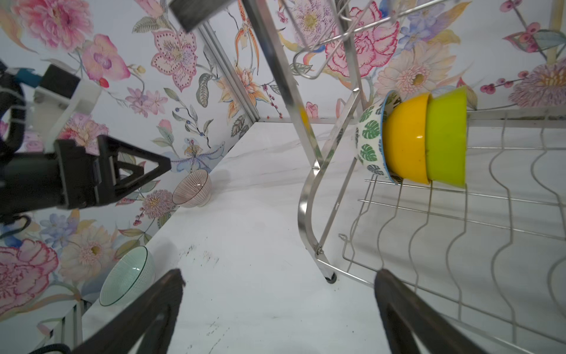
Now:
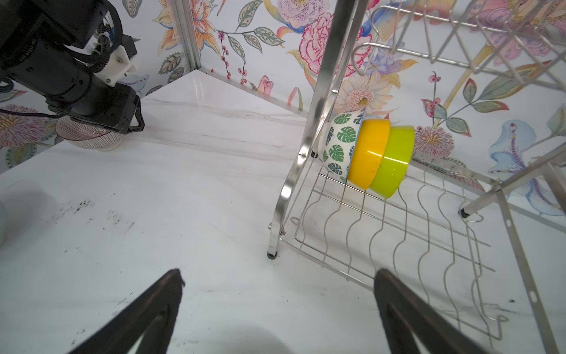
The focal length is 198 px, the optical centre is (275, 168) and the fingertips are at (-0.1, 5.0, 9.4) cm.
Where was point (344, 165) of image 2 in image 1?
[380, 164]
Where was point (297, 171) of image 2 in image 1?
[313, 184]
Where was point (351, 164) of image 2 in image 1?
[388, 160]
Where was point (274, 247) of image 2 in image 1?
[326, 270]
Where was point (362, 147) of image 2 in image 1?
[395, 136]
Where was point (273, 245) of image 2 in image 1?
[321, 267]
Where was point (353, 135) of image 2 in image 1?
[377, 128]
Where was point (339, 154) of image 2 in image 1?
[370, 153]
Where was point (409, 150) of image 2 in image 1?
[461, 118]
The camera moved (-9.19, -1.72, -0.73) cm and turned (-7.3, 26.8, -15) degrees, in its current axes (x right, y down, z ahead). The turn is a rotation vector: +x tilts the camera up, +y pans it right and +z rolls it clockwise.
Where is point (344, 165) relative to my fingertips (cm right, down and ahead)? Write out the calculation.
In image 1: (380, 164)
Lens distortion: small
Without the rotation = (380, 164) rotated by (7.3, -26.8, 15) degrees = (281, 153)
Disparity in x = 281 - 344 = -63 px
Pixels from centre = 281 - 275 = 6 px
Depth = (focal length × move right - pixels from centre × move ahead) / disparity = (198 × (-9.19) - 6 × (-0.73)) / (-63) = (-1819.62 - (-4.38)) / (-63) = -1815.24 / (-63) = 28.8 cm
Right of the camera = (x - centre x) × depth / focal length = (344 - 275) × 28.8 / 198 = 10.0 cm
Down from the camera = (y - centre y) × depth / focal length = (165 - 168) × 28.8 / 198 = -0.4 cm
Offset = (right, down, depth) - fingertips = (10.0, -0.4, 28.8) - (-0.1, 5.0, 9.4) = (10.1, -5.4, 19.4) cm
Would the fingertips close on that exact spot? no
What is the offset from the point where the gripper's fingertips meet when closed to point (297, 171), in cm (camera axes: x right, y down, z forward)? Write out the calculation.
In image 1: (313, 184)
Lens distortion: small
Without the rotation = (313, 184) rotated by (7.3, -26.8, 15) degrees = (217, 156)
Disparity in x = 217 - 297 = -80 px
Pixels from centre = 217 - 275 = -58 px
Depth = (focal length × move right - pixels from centre × move ahead) / disparity = (198 × (-9.19) - (-58) × (-0.73)) / (-80) = (-1819.62 - 42.34) / (-80) = -1861.96 / (-80) = 23.3 cm
Right of the camera = (x - centre x) × depth / focal length = (297 - 275) × 23.3 / 198 = 2.6 cm
Down from the camera = (y - centre y) × depth / focal length = (171 - 168) × 23.3 / 198 = 0.4 cm
Offset = (right, down, depth) - fingertips = (2.6, 0.4, 23.3) - (-0.1, 5.0, 9.4) = (2.7, -4.6, 13.9) cm
Would the fingertips close on that exact spot? no
